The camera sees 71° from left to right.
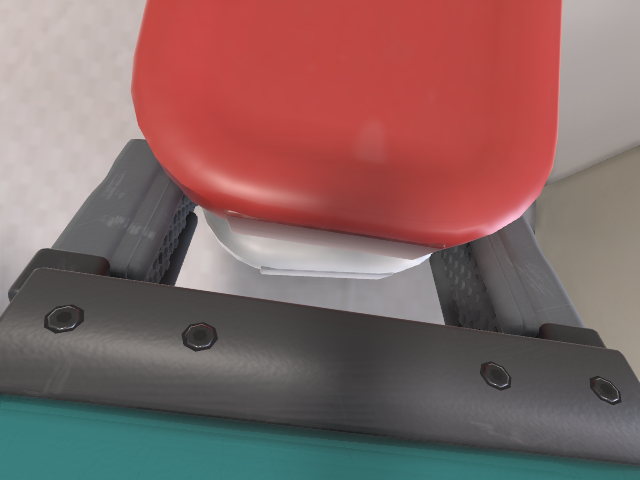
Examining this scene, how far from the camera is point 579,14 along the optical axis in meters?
0.511

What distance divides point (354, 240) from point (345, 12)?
5.4cm

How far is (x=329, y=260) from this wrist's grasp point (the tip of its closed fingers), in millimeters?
35

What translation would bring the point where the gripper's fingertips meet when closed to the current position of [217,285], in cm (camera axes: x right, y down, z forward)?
(-5.2, 4.9, 6.9)

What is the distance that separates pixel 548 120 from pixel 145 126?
0.295 feet

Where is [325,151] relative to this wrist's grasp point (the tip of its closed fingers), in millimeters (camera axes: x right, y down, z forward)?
(-1, 6, -52)

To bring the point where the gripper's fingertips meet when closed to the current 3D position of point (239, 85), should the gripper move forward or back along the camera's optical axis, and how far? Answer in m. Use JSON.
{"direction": "back", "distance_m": 0.052}

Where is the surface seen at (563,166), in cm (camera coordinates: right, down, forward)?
(51.1, -15.4, 93.9)

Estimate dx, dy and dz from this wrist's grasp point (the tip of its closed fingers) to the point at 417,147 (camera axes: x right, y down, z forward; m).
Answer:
(0.021, 0.005, -0.049)

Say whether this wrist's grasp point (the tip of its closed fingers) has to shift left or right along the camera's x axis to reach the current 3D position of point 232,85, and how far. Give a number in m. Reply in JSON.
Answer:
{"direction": "left", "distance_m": 0.021}

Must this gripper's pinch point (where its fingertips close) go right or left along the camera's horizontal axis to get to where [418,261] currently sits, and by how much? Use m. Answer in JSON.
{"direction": "right", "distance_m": 0.035}

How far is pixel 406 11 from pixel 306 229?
2.31 inches

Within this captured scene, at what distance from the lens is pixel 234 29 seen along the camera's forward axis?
102mm

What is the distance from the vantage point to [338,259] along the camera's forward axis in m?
0.162

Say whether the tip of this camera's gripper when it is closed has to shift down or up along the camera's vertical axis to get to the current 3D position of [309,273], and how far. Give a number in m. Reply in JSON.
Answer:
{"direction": "down", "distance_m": 0.039}

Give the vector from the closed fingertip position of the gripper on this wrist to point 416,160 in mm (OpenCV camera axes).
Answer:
(20, 8, -49)

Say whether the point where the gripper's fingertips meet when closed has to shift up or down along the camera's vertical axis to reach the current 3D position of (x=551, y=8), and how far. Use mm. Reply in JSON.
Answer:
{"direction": "up", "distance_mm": 30}

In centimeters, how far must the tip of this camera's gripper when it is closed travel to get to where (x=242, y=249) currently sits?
4.2

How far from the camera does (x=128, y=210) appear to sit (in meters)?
0.092

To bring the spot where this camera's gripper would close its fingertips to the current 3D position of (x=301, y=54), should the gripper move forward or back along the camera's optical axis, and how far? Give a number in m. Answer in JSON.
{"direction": "back", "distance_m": 0.049}
